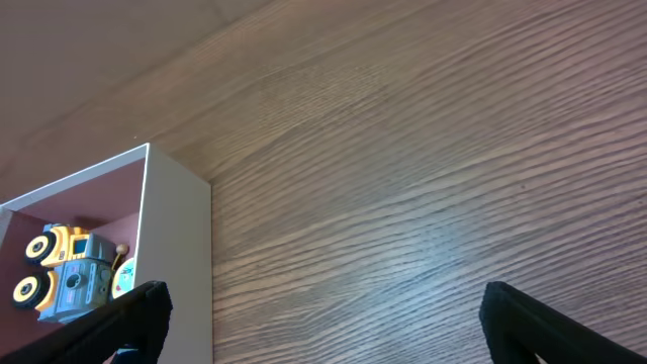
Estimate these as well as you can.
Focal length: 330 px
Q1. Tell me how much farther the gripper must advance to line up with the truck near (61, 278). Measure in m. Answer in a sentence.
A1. Only counting the approach direction, the truck near (61, 278) is forward of the fingertip plane by 0.172 metres.

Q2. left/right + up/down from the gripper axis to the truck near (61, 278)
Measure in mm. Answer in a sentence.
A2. To center the truck near (61, 278) on the tool axis, the gripper moves 251 millimetres left and 144 millimetres down.

